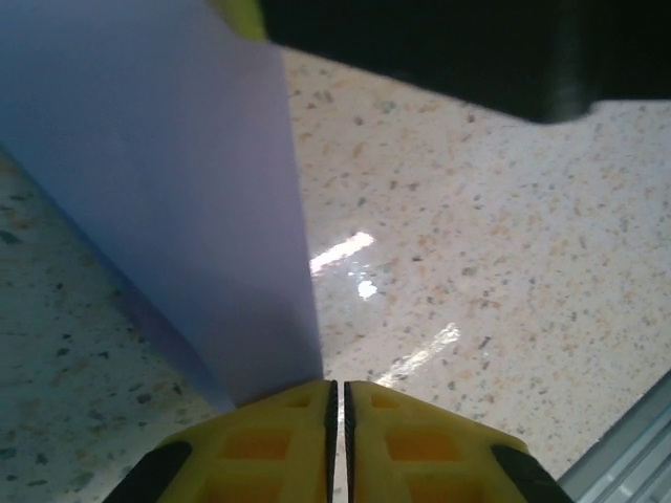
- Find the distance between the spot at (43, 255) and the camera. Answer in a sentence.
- From the viewpoint of this photo, the spot at (43, 255) is 7.2 centimeters away.
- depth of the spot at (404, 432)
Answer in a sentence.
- Along the camera's viewing axis, the spot at (404, 432) is 6.9 centimeters out.
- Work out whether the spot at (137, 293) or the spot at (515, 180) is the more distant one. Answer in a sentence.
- For the spot at (137, 293) versus the spot at (515, 180), the deeper object is the spot at (515, 180).
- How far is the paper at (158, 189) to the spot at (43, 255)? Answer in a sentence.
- The paper at (158, 189) and the spot at (43, 255) are 2.7 centimeters apart.
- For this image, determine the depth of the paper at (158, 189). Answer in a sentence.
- The camera sees the paper at (158, 189) at a depth of 6.4 centimeters.
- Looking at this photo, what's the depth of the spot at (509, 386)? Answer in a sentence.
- Measured from the camera, the spot at (509, 386) is 14.8 centimeters away.
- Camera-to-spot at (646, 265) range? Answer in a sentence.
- The range from the camera to the spot at (646, 265) is 17.5 centimeters.
